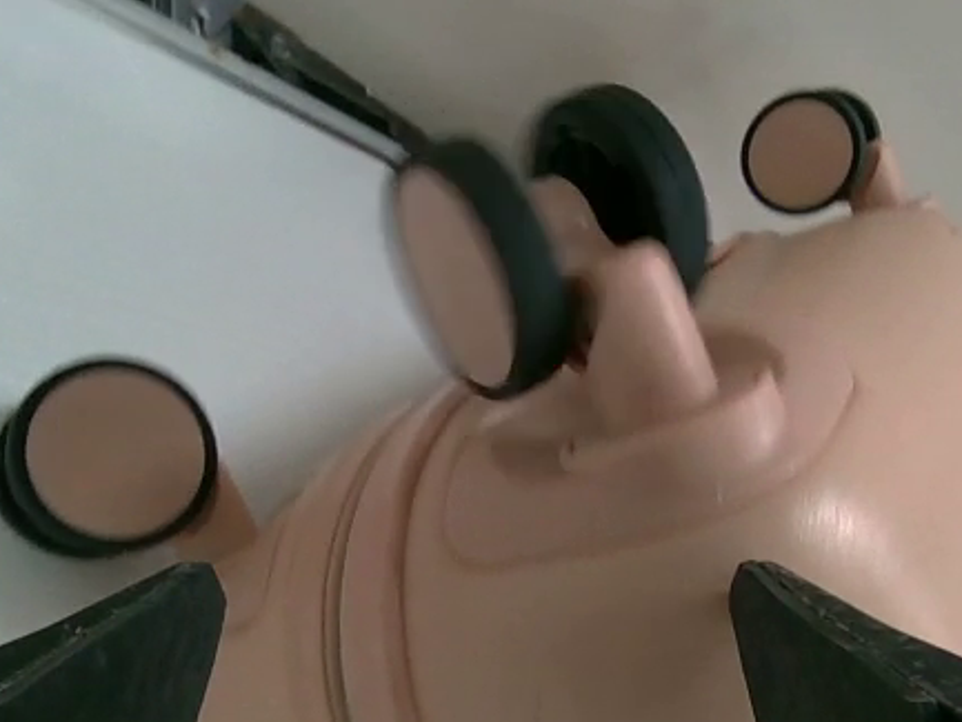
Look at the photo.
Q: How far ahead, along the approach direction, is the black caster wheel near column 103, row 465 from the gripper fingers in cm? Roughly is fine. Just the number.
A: 7
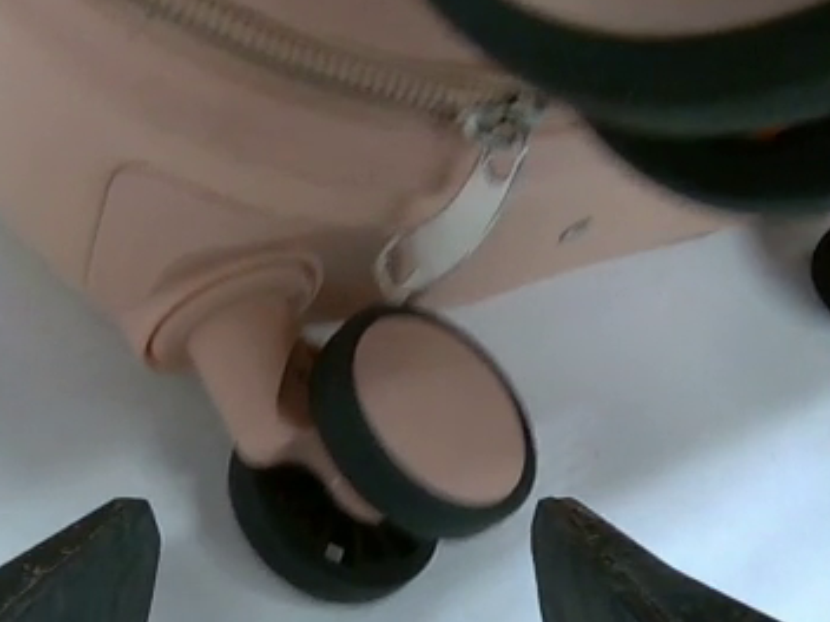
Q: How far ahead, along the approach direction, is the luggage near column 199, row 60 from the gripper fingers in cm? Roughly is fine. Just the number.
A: 2
